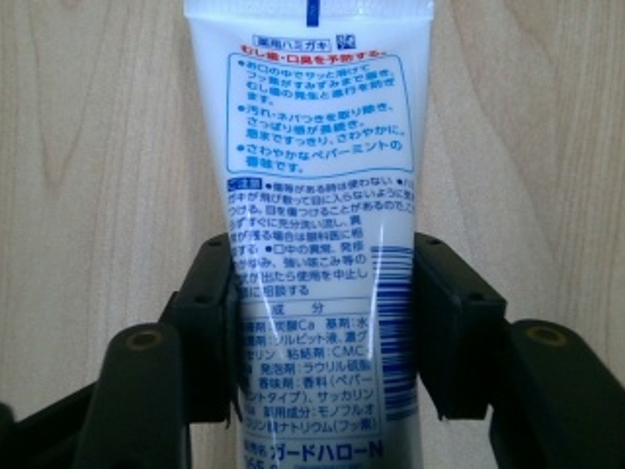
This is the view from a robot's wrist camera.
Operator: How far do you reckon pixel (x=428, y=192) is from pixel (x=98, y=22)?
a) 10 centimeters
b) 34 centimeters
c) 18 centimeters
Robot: a
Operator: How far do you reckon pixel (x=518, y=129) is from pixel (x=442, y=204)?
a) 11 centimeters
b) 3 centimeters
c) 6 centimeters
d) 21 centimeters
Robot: b
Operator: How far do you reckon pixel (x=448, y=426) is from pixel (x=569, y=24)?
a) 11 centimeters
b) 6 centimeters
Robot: a
